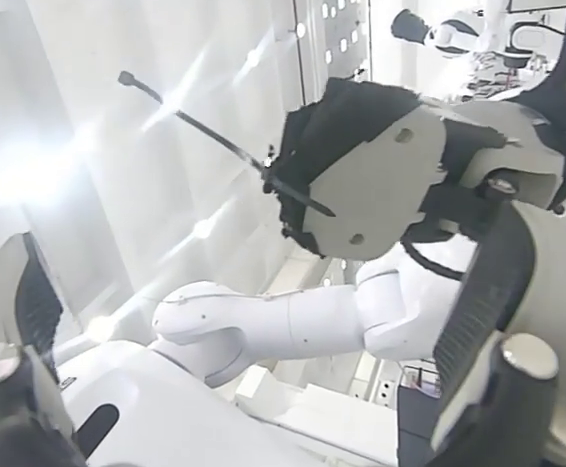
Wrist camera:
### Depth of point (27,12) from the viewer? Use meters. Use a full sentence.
Point (27,12) lies at roughly 4.005 m from the camera.

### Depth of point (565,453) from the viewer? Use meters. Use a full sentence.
Point (565,453) lies at roughly 0.076 m from the camera.

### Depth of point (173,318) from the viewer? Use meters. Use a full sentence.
Point (173,318) lies at roughly 0.590 m from the camera.

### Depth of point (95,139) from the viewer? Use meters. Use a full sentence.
Point (95,139) lies at roughly 4.806 m from the camera.

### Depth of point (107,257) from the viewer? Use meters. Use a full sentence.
Point (107,257) lies at roughly 5.356 m from the camera.

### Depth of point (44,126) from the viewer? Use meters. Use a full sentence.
Point (44,126) lies at roughly 4.548 m from the camera.

